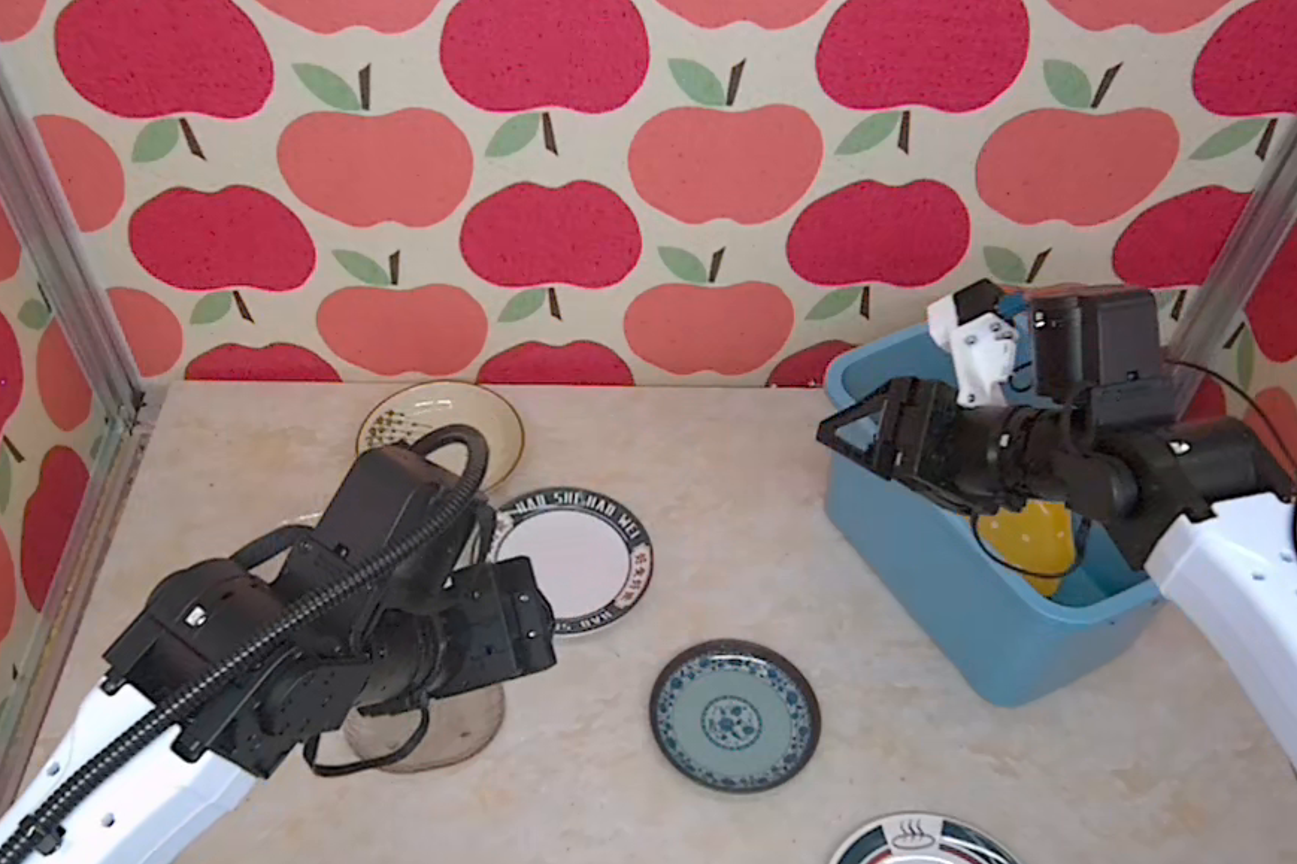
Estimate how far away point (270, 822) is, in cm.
91.5
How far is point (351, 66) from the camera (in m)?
0.985
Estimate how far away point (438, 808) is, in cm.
93.1
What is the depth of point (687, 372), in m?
1.257
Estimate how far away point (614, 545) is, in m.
1.096
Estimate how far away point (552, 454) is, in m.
1.184
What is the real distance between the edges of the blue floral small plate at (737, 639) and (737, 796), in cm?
14.6
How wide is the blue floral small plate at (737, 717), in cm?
15.3
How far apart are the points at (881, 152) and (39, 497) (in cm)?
89.7
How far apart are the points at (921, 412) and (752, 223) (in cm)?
47.9
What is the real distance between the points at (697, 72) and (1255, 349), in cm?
64.5
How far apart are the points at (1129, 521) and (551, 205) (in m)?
0.686
